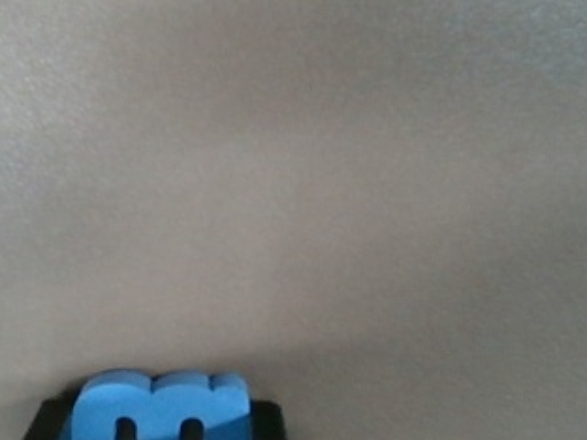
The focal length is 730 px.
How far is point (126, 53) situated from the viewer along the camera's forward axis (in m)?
0.143

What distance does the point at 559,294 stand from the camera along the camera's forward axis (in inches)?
6.23

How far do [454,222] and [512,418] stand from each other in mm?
45

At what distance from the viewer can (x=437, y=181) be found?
15.2cm

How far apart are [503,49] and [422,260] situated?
0.045 meters

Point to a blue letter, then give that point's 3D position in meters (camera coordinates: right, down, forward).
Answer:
(162, 427), at (-0.027, 0.042, 0.149)

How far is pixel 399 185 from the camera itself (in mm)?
151

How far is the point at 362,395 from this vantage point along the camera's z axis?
0.523 feet

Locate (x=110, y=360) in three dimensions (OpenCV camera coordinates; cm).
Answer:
(-3.9, 3.0, 15.4)

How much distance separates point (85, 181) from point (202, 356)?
0.146 ft

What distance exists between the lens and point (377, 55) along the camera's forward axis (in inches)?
5.76

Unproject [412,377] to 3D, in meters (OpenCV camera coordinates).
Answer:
(0.025, 0.033, 0.159)

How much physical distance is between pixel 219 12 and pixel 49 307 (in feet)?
0.233

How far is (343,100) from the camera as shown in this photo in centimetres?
14.7

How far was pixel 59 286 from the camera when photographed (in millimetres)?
150
